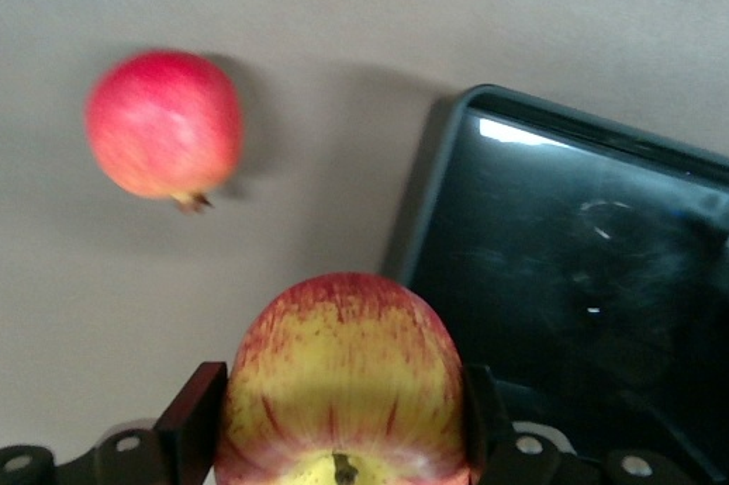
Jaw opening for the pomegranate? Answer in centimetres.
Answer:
Approx. 7.6 cm
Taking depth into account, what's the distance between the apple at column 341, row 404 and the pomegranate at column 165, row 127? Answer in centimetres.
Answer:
Approx. 17.9 cm
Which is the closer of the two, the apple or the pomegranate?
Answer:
The apple
